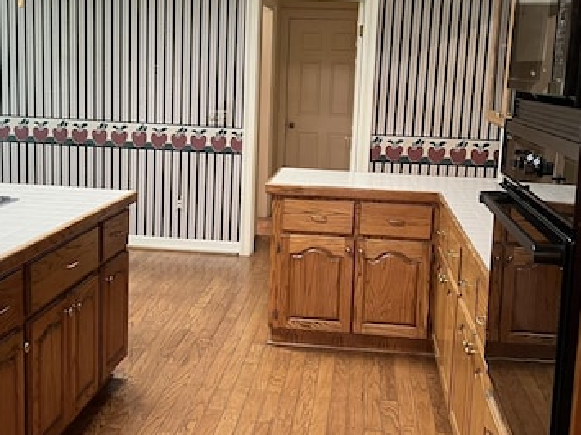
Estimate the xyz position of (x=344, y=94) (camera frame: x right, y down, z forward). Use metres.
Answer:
(0.52, -1.20, 7.07)

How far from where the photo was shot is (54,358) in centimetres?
260

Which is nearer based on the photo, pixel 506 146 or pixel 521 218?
pixel 521 218

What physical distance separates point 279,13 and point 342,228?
372cm

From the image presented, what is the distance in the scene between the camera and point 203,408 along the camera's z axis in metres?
3.27

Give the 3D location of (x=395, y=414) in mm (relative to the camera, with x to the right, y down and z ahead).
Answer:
(465, 876, 3304)

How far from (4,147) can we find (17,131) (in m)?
0.19

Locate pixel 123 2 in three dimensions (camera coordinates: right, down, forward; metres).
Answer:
(-1.31, -1.68, 5.66)

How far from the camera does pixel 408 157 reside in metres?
5.69

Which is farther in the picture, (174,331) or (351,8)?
(351,8)

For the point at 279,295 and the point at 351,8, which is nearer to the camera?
the point at 279,295

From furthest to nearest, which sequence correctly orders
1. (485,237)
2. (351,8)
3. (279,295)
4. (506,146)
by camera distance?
1. (351,8)
2. (279,295)
3. (485,237)
4. (506,146)

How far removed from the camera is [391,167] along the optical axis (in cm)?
571

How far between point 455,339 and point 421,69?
311cm

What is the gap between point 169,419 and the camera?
124 inches

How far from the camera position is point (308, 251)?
12.6 feet

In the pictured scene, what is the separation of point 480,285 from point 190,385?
5.48ft

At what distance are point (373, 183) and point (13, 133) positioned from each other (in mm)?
3423

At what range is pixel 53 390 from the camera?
2608 millimetres

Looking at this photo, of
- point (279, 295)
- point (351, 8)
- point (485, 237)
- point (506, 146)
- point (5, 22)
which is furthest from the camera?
point (351, 8)

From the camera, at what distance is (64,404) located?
2.72 meters

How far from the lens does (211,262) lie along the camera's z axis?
5753mm

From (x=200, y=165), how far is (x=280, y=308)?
7.33ft
